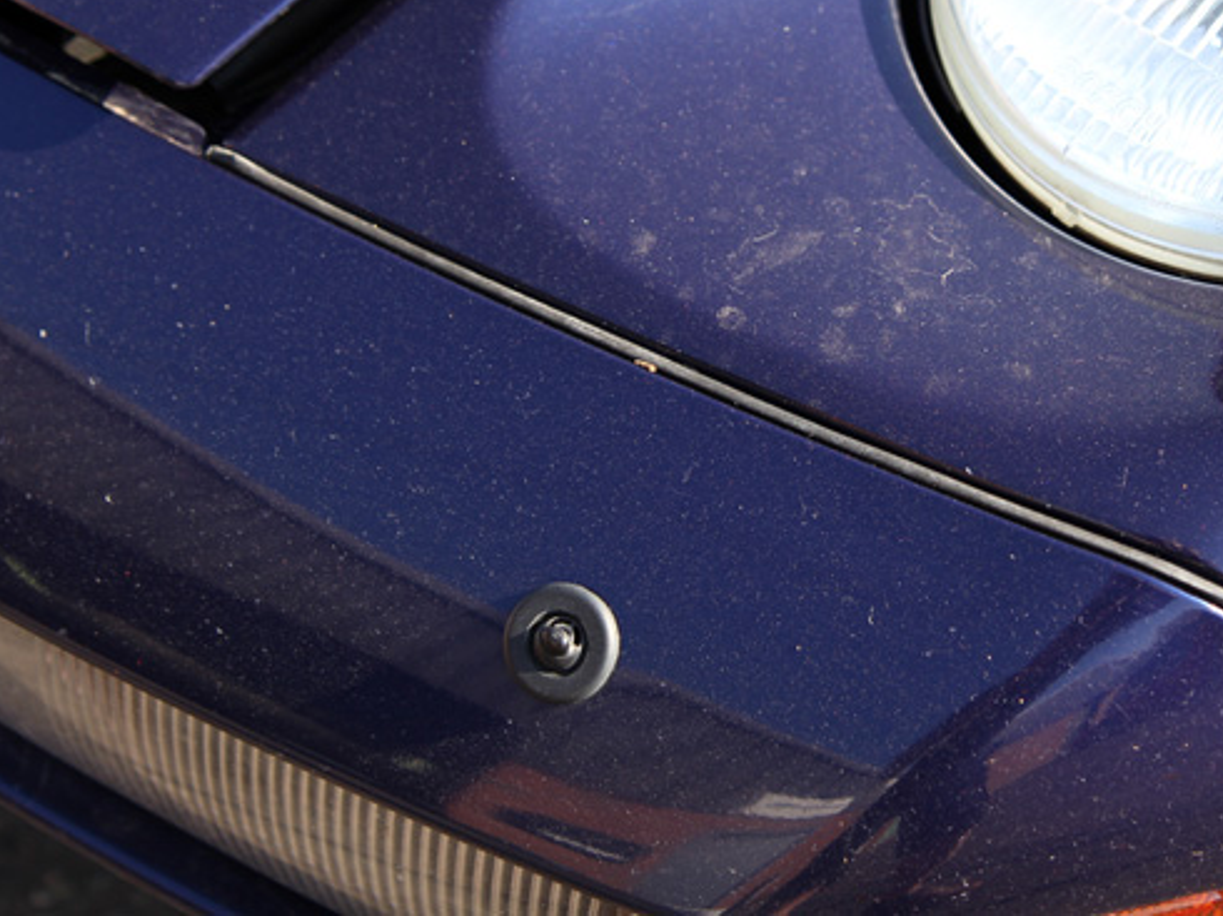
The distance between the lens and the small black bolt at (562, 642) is fifty-three centimetres.
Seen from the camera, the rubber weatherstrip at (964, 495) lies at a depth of fifty-four centimetres.
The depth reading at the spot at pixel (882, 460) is fifty-four centimetres.
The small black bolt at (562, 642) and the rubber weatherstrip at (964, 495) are nine centimetres apart.
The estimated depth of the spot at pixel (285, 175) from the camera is fifty-six centimetres.
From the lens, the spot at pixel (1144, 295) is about fifty-four centimetres away.
